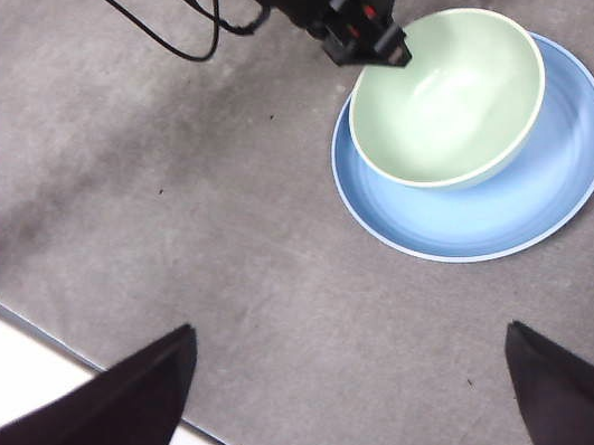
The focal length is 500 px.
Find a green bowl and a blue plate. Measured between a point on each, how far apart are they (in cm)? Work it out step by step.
Green bowl: pixel (445, 120), depth ≈ 39.8 cm
Blue plate: pixel (495, 219), depth ≈ 36.4 cm
Difference in the image plane ≈ 8.4 cm
Depth difference = 39.8 − 36.4 = 3.4 cm
Distance = √(difference in the image plane² + depth difference²) = √(8.4² + 3.4²) = 9.1 cm
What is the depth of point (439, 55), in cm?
39.5
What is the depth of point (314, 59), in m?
0.475
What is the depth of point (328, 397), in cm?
35.1
